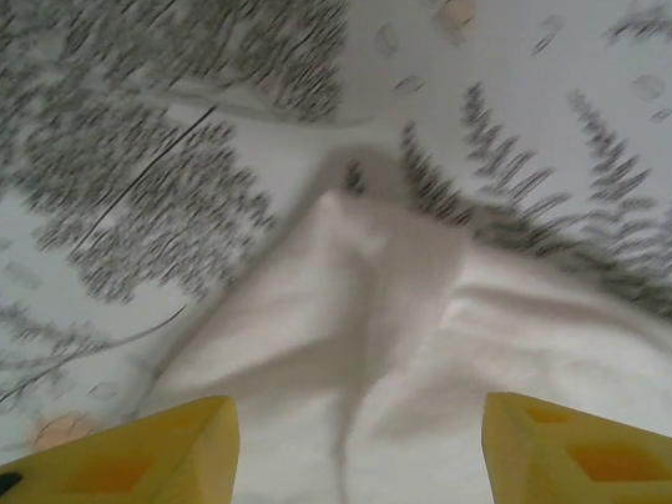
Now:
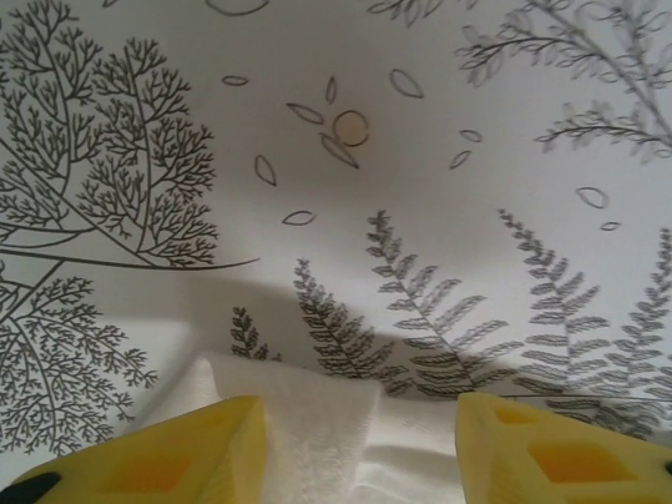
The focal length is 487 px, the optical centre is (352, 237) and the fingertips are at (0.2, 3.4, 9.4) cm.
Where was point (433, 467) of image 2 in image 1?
[512, 303]
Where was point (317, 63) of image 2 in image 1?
out of view
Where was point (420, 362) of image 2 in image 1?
[497, 226]
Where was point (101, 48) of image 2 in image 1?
out of view
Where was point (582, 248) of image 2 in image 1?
[639, 132]
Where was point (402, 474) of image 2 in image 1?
[485, 308]
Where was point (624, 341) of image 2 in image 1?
[668, 224]
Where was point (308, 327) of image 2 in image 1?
[409, 184]
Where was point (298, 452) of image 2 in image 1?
[402, 282]
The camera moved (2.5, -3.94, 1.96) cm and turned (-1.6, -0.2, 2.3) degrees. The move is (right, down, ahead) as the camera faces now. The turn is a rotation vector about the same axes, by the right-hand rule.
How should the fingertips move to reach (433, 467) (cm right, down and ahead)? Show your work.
Same point in image 1: (512, 303)
Lens distortion: small
With the camera's turn undone = (512, 303) rotated by (1.6, 0.2, -2.3) degrees = (516, 283)
Parallax in y = 283 - 467 = -184 px
Pixels from centre = 283 - 237 = 46 px
Depth = (focal length × move down - pixels from centre × move ahead) / parallax = (487 × (-3.94) - 46 × 1.96) / (-184) = (-1918.78 - 90.16) / (-184) = -2008.94 / (-184) = 10.9 cm
Right of the camera = (x - centre x) × depth / focal length = (433 - 352) × 10.9 / 487 = 1.8 cm
Down from the camera = (y - centre y) × depth / focal length = (467 - 237) × 10.9 / 487 = 5.1 cm
Offset = (right, down, depth) - fingertips = (1.8, 5.1, 10.9) - (0.2, 3.4, 9.4) = (1.6, 1.7, 1.5) cm
Between the fingers? no
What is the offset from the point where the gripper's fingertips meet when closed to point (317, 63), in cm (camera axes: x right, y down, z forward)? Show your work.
Same point in image 1: out of view, so can't triangulate
Estimated depth ≈ 9.5 cm
Right of the camera = (x - centre x) × depth / focal length = (317 - 352) × 9.5 / 487 = -0.7 cm
Down from the camera = (y - centre y) × depth / focal length = (63 - 237) × 9.5 / 487 = -3.4 cm
Offset = (right, down, depth) - fingertips = (-0.7, -3.4, 9.5) - (0.2, 3.4, 9.4) = (-0.9, -6.8, 0.1) cm
Between the fingers? no
